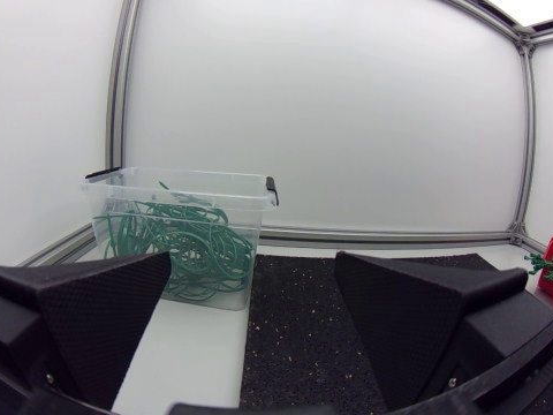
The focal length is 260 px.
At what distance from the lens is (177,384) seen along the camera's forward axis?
0.21m

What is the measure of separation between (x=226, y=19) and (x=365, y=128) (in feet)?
1.45

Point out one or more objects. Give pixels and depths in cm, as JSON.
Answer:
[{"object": "bin", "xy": [182, 182], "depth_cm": 45.9}]

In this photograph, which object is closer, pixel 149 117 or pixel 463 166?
pixel 149 117

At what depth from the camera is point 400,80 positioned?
22.37 inches

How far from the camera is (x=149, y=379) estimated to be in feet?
0.68

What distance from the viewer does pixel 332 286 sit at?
426mm

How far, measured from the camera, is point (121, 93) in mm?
506

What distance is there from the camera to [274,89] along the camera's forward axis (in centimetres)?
56.8

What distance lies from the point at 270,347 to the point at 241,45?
2.008 ft

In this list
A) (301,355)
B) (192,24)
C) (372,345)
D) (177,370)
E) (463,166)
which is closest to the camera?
(372,345)

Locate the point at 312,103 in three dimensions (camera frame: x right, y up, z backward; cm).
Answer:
(9.0, 24.4, -58.0)

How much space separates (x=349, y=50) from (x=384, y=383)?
66.9cm

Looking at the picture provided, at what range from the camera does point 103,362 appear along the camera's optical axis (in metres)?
0.06

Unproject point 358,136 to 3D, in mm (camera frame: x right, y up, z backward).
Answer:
(205, 170, -605)

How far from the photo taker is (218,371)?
0.796ft

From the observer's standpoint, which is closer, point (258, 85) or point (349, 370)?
point (349, 370)

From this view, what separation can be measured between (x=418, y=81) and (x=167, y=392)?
806 mm
